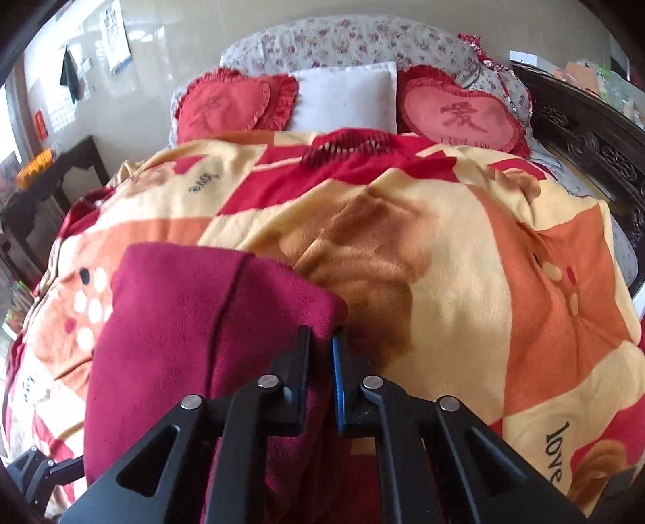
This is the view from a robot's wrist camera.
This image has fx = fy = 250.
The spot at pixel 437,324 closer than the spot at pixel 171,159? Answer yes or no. Yes
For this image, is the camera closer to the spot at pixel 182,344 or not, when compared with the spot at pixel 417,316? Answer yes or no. Yes
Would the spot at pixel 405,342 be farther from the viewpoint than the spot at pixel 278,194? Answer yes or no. No
